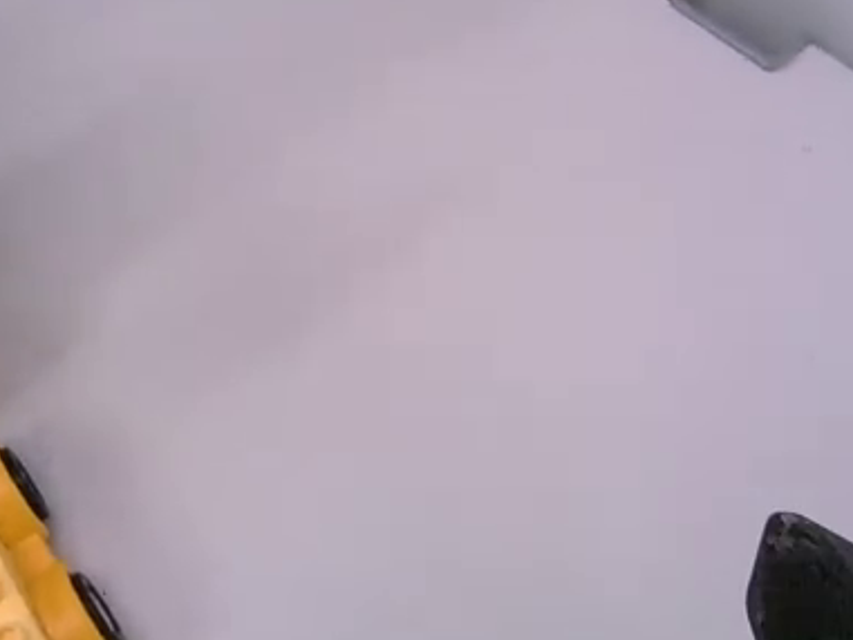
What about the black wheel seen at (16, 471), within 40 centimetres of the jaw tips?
Yes.
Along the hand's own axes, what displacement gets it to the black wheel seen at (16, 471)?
Left 9.7 centimetres, down 11.1 centimetres, forward 14.7 centimetres.
